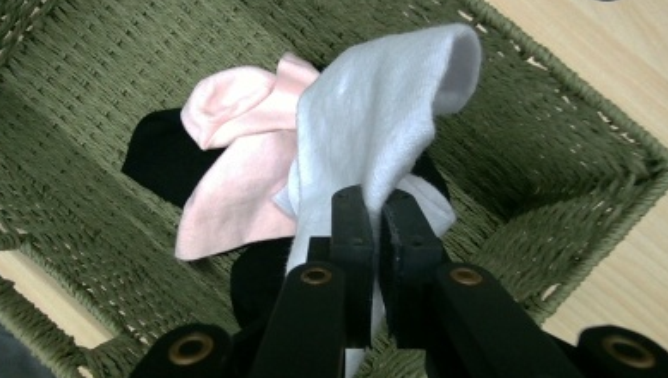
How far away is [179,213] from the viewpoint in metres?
0.29

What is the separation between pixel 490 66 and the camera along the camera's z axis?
19.6cm

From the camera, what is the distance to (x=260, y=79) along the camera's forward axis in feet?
0.90

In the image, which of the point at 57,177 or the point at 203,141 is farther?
the point at 57,177

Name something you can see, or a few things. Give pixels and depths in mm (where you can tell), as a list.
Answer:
- white sock (378, 117)
- pink sock (230, 160): 246 mm

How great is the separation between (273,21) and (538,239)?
0.24 m

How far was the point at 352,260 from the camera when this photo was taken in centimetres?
7.8

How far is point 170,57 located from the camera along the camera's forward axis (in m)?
0.29

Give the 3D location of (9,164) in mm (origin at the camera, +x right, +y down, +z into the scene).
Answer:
(-251, -19, 290)

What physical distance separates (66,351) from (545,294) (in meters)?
0.23

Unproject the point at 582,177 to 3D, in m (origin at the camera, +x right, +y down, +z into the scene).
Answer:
(0.143, -0.006, 0.211)

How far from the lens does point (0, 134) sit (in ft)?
0.97

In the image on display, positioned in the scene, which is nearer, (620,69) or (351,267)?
(351,267)

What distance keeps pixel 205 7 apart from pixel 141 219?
0.17 m

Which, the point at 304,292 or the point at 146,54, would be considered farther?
the point at 146,54

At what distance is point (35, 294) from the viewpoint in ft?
0.96

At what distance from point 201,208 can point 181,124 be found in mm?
70

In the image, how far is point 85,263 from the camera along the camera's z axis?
0.831 feet
